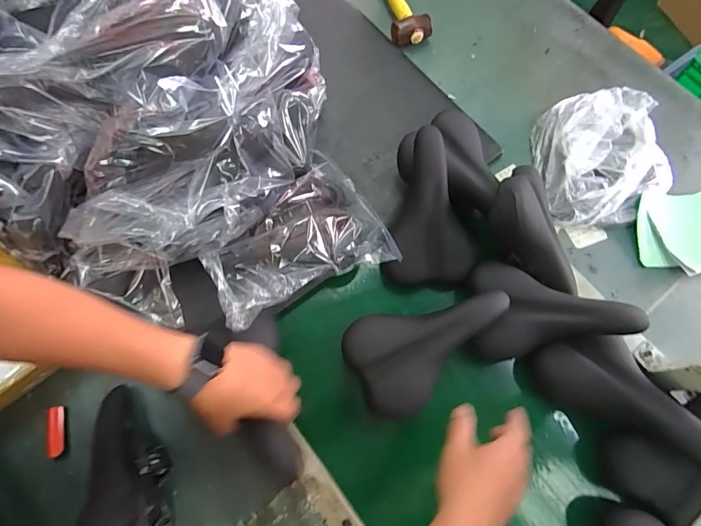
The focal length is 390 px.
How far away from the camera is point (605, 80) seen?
824 mm

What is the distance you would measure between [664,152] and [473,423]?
2.246 feet

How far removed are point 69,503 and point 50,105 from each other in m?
0.56

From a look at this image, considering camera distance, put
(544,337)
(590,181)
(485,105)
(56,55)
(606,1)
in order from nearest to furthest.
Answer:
(56,55) → (544,337) → (590,181) → (485,105) → (606,1)

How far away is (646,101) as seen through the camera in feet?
2.39

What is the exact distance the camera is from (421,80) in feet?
2.69

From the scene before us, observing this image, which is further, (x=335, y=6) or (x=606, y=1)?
(x=606, y=1)

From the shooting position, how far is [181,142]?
1.596 ft

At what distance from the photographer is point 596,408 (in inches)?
24.13

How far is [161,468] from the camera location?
0.56 m

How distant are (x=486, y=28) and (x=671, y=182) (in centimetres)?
50.8

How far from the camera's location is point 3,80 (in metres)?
0.47

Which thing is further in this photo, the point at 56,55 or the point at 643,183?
the point at 643,183

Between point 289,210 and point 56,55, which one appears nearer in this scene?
point 56,55

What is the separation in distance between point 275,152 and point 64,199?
0.998 feet

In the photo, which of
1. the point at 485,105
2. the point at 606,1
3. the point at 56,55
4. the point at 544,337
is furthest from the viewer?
the point at 606,1

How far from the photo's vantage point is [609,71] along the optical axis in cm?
83.2

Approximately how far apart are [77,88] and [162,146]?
0.547ft

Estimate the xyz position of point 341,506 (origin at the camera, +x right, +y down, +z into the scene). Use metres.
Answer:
(-0.013, 0.362, 0.580)

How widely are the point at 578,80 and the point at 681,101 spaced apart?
7.71 inches

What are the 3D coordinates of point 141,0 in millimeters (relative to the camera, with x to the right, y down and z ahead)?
(-263, -330, 492)

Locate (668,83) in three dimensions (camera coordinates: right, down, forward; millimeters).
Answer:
(654, -369, 802)

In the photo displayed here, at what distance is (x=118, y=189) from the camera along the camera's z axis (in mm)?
511
